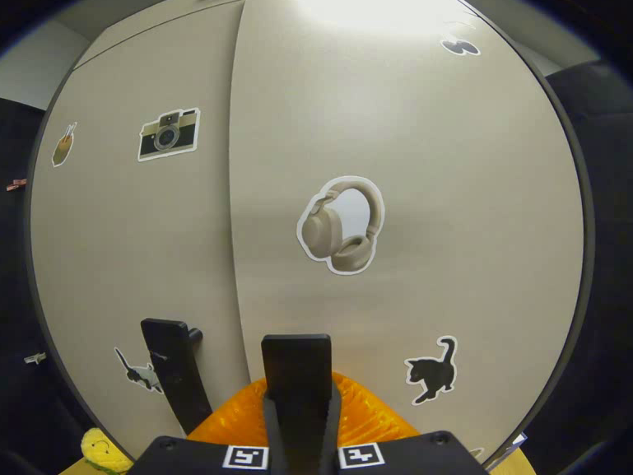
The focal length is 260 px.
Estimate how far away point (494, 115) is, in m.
0.108
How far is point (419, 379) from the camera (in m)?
0.131
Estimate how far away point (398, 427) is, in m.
0.075
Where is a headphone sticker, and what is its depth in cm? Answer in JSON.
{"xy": [347, 253], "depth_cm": 12.7}
